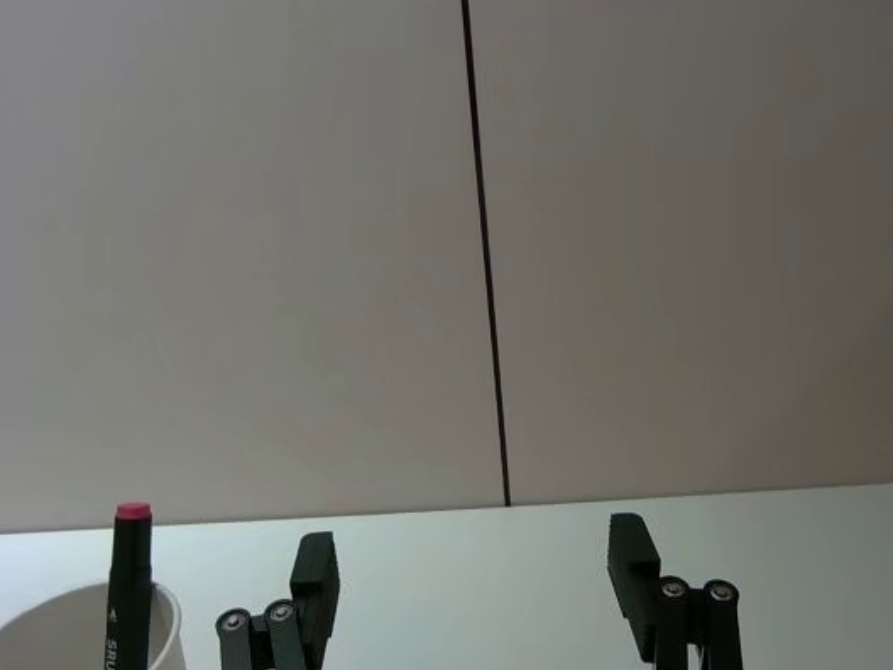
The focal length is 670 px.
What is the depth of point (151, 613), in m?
0.297
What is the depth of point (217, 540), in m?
0.515
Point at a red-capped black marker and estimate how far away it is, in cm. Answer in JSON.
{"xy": [131, 557], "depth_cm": 28.8}
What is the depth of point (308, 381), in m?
0.482
